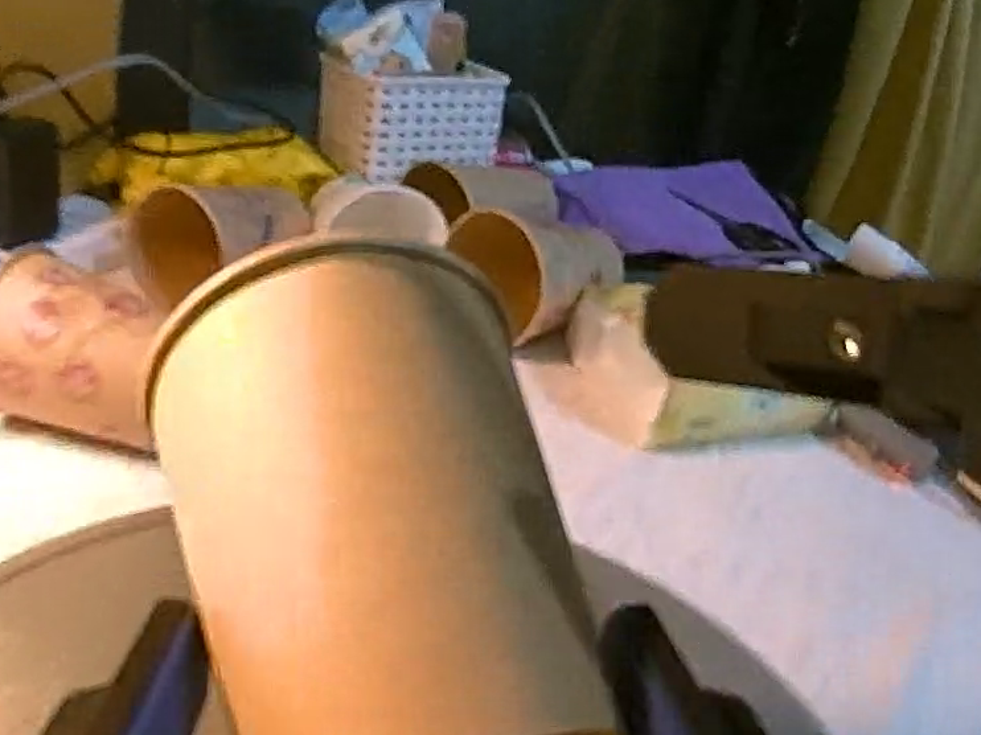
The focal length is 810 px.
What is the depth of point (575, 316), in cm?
40.7
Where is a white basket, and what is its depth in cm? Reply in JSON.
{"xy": [377, 127], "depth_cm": 46.8}
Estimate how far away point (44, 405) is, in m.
0.293
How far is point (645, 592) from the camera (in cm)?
27.4
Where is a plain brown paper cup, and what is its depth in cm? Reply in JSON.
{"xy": [377, 551], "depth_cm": 9.9}
